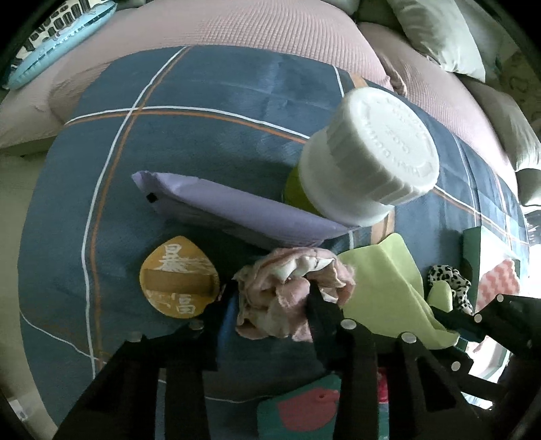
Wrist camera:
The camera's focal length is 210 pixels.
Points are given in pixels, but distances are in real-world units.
* **point-to-point distance pixel <279, 253>–pixel <414, 316>:** 101 millimetres.
* **camera-to-pixel <275, 373> distance:** 118 millimetres.
* **measured distance pixel <131, 199> to pixel <155, 111>:** 81 millimetres.
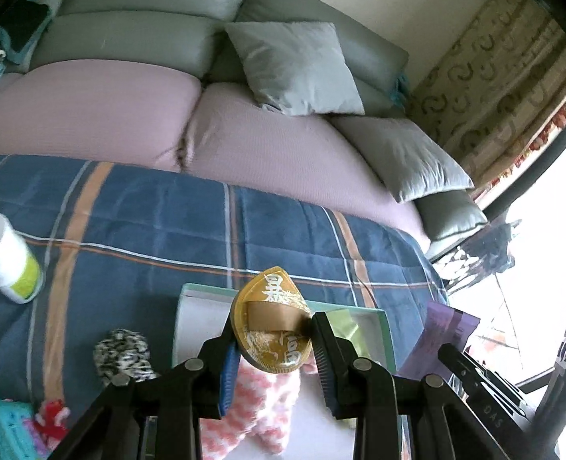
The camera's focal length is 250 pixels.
* **point-to-point distance pixel <293, 331>–pixel <189, 389>:** 56 millimetres.
* **camera-to-pixel <140, 81> distance:** 487 millimetres.
* **measured distance pixel <240, 207> to pixel <140, 81>:** 503 millimetres.
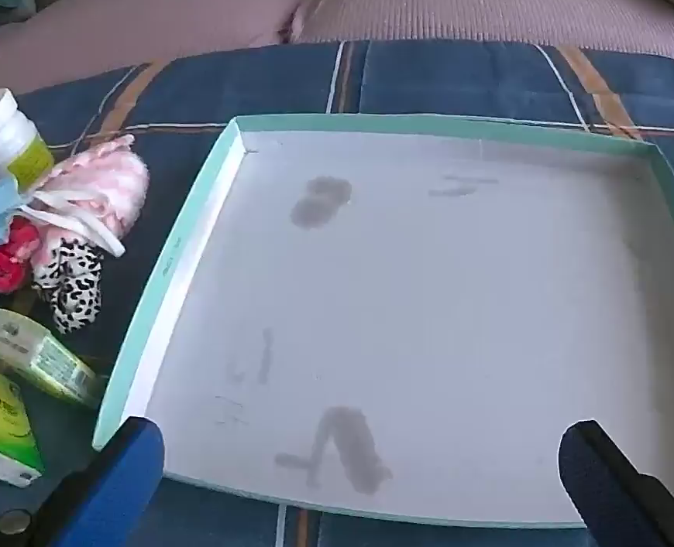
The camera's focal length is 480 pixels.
* **point-to-point distance pixel <627, 87>–pixel <108, 410>:** 458 millimetres.
* **camera-to-pixel <108, 410> distance:** 193 millimetres.
* **measured distance pixel <63, 46> to pixel <547, 120>:** 684 millimetres.
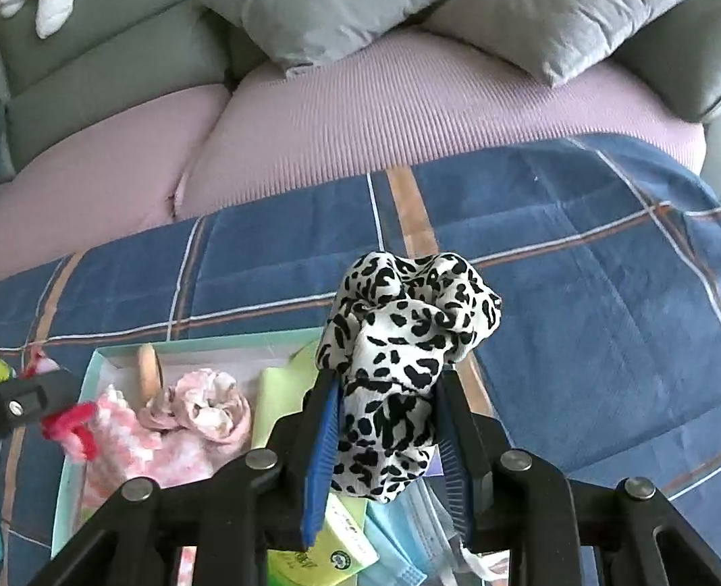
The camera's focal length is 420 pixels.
* **point-to-point distance pixel <125, 219>–pixel <200, 284>:** 261 millimetres.
* **camera-to-pixel <275, 262> distance:** 370 millimetres.
* **measured distance pixel <650, 154> to pixel <161, 347>:** 514 millimetres.
